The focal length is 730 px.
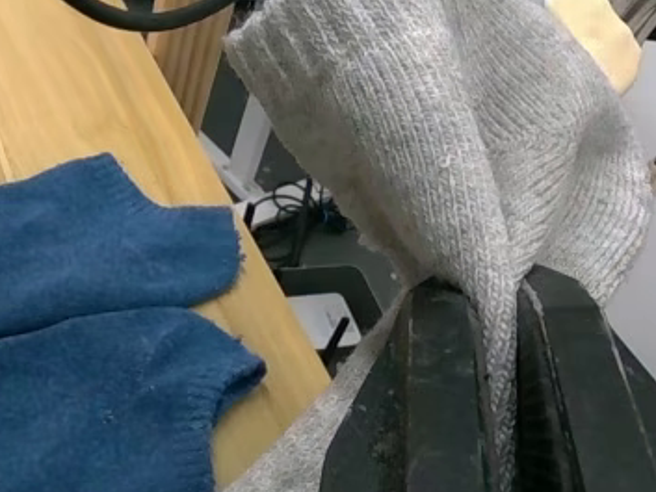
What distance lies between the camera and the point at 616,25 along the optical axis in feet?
0.372

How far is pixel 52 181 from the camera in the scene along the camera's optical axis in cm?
34.4

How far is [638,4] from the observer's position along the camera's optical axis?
12.4cm

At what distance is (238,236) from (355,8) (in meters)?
0.264

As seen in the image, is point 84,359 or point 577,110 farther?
point 84,359

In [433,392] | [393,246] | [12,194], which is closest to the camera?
[433,392]

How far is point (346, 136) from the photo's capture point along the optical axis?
0.093 meters

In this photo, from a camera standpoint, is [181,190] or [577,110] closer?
[577,110]

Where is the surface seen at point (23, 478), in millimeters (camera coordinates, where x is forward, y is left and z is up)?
(239, 93, -71)

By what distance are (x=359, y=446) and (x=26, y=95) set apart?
1.224 ft

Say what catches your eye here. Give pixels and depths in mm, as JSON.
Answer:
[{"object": "light grey sock", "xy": [456, 123], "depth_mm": 89}]

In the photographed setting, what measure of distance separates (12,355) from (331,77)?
0.713ft

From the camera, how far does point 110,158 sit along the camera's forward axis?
0.358 m

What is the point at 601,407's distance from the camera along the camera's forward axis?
6.5 centimetres

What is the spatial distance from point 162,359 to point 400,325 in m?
0.216

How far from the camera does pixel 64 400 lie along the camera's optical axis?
26.2cm

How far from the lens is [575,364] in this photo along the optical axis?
69mm

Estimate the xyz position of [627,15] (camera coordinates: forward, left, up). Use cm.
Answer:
(12.6, -5.5, 4.3)
